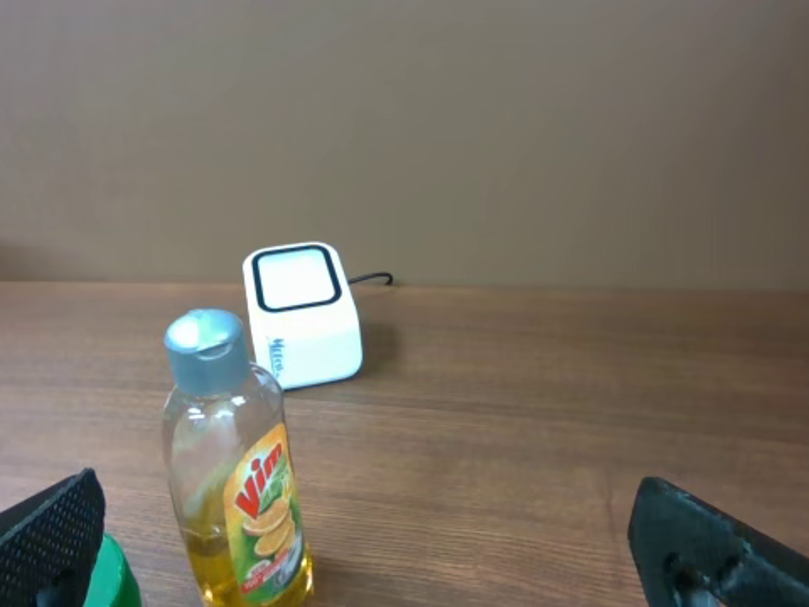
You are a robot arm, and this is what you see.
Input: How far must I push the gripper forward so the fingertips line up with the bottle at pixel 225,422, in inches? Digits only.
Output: 4.5
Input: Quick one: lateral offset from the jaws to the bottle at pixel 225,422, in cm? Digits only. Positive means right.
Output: -6.0
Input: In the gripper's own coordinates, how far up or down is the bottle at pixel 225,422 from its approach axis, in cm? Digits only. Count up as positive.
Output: -7.0
